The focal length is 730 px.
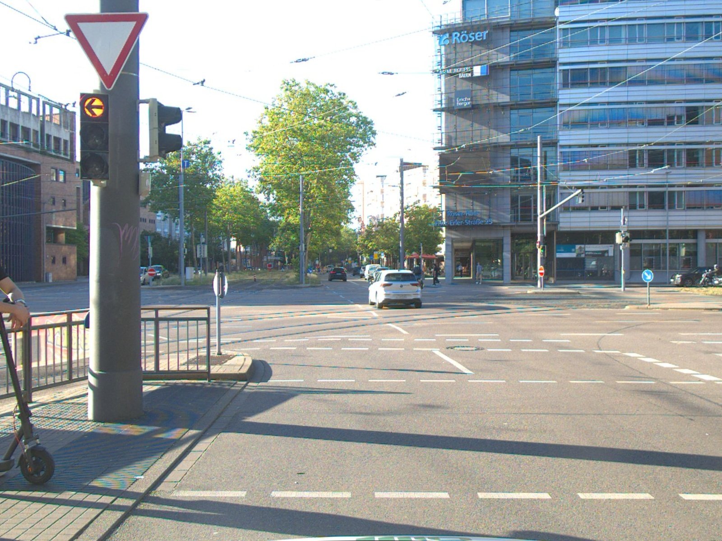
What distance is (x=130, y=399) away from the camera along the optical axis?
738 centimetres

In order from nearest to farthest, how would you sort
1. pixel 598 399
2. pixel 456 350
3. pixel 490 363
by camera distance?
1. pixel 598 399
2. pixel 490 363
3. pixel 456 350

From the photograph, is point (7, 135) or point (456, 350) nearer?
point (456, 350)

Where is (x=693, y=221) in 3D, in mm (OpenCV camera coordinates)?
(26937, -3768, 58541)

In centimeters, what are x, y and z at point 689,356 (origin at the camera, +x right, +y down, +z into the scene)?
(592, 148, 1303)

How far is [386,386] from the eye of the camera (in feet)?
31.2

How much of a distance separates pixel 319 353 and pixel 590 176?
51102 mm

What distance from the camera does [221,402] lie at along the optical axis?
847 cm

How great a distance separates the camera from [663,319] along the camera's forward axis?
68.2 ft

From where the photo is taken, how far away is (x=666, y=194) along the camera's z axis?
58.7m

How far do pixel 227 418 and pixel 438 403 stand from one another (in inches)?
93.2

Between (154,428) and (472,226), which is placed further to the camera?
(472,226)

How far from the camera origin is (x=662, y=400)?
28.3ft

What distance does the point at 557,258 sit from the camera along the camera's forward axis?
62519mm

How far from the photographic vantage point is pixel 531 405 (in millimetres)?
8335

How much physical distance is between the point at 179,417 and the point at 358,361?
4.79 m

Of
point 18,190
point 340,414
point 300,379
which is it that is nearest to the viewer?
point 340,414

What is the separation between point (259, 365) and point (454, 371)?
121 inches

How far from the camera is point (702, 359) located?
12576mm

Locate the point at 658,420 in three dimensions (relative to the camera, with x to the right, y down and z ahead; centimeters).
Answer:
(309, 149, 753)

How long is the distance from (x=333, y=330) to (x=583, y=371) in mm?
8439

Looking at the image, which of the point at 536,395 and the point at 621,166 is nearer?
the point at 536,395

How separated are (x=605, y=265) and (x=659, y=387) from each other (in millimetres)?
54674
